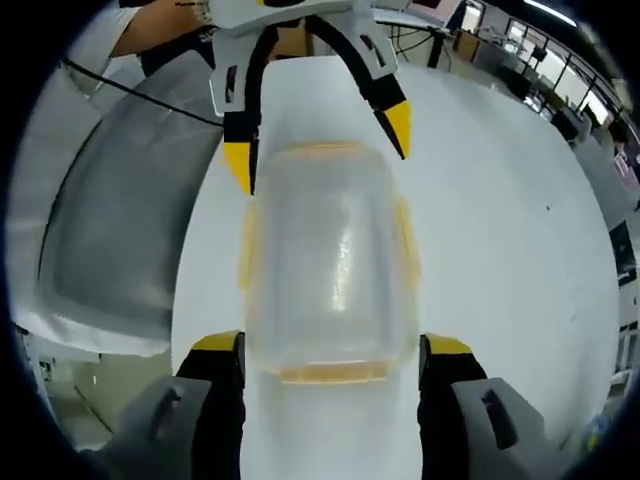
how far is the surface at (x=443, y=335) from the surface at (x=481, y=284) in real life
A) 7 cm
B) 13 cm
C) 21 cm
A
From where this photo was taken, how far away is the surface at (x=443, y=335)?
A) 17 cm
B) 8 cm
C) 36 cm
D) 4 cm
A
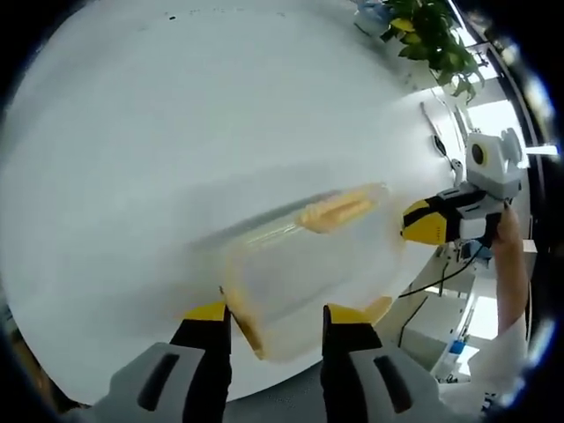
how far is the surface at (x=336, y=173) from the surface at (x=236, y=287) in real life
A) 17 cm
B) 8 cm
A
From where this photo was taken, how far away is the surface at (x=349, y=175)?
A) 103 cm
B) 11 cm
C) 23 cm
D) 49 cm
C
